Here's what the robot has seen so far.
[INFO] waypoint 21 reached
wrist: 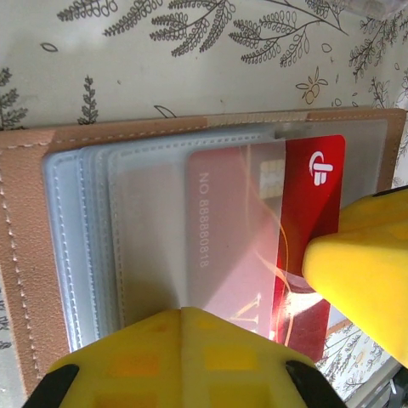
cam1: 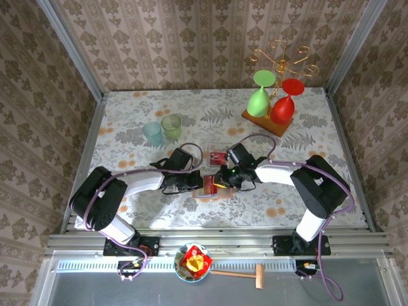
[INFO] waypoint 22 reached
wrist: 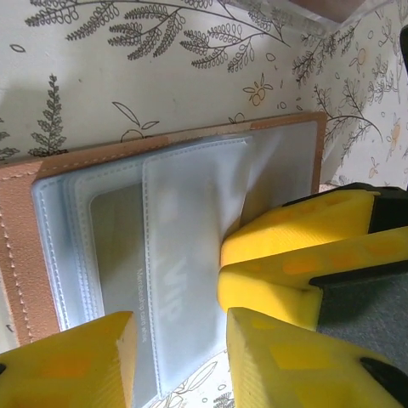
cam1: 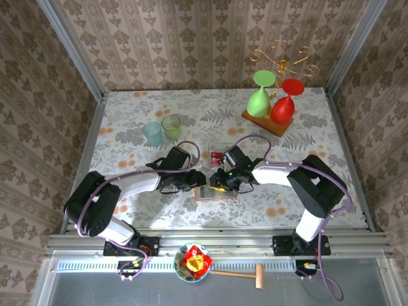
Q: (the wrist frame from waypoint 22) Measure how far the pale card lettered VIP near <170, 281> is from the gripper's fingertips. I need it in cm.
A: About 2.8 centimeters
